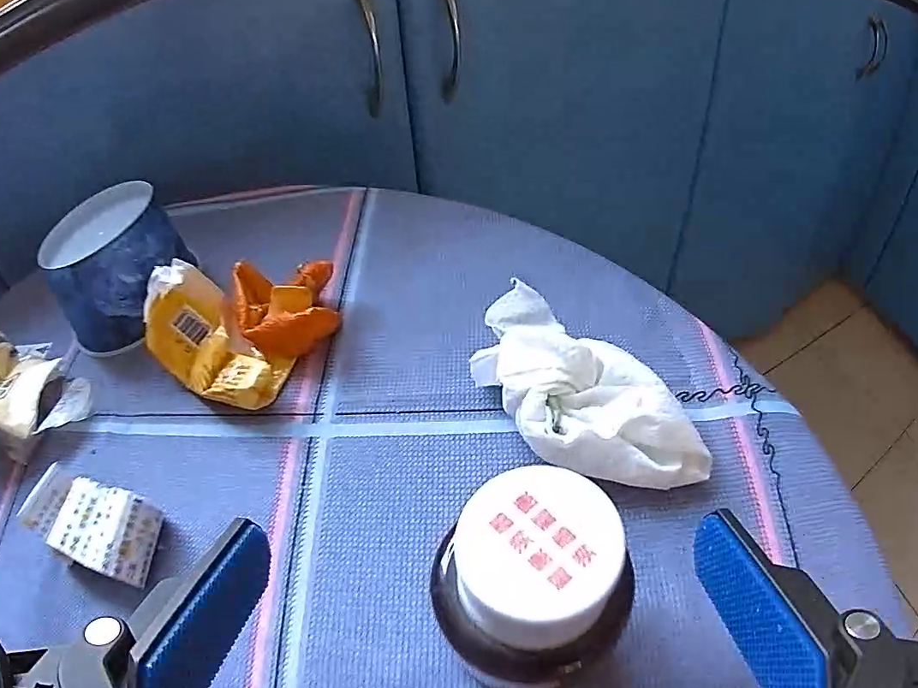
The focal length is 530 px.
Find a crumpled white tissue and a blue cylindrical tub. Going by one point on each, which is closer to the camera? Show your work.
Crumpled white tissue: at (584, 395), depth ≈ 15.9 cm
Blue cylindrical tub: at (109, 267), depth ≈ 18.9 cm
Depths: 15.9 < 18.9
Closer: crumpled white tissue
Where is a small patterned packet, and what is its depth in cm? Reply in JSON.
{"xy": [100, 528], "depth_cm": 13.7}
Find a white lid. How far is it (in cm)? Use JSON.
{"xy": [537, 575], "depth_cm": 8.1}
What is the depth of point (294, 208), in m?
0.277
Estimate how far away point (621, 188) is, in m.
0.564
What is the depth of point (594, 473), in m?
0.158
